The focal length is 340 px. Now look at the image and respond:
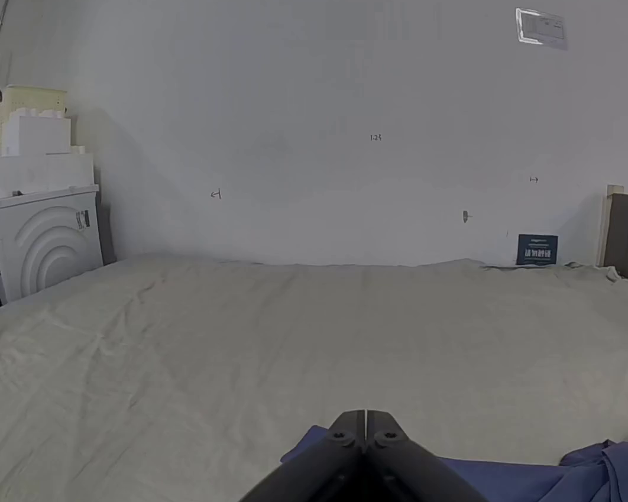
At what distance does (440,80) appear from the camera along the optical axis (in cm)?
106.4

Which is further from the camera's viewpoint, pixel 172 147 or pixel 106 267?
pixel 172 147

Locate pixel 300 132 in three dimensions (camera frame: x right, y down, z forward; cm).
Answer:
(-6.0, -44.3, 121.6)

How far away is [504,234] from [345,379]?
0.959 meters

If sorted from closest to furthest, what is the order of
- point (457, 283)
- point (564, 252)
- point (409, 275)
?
point (457, 283) → point (409, 275) → point (564, 252)

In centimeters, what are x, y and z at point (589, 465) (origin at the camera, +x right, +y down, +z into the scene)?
(29.8, 24.1, 23.2)

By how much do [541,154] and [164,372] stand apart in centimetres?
134.0

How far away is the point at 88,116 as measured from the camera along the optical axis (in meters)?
1.417

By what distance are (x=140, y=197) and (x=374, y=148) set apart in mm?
1056

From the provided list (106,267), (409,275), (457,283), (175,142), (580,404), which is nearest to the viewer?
(580,404)

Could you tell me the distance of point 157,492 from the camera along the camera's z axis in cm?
27.5

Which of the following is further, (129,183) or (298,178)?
(129,183)

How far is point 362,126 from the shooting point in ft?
3.814

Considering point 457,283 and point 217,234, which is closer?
point 457,283

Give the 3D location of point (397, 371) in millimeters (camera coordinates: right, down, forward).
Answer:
(127, 188, 490)

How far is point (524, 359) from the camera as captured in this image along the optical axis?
0.470m

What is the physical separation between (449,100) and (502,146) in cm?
26.3

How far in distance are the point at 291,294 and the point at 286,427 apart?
498 millimetres

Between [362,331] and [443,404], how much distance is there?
254 millimetres

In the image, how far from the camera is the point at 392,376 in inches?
18.78

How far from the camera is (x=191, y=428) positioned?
14.88 inches

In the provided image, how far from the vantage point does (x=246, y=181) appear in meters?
1.298

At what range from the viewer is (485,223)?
112.7cm
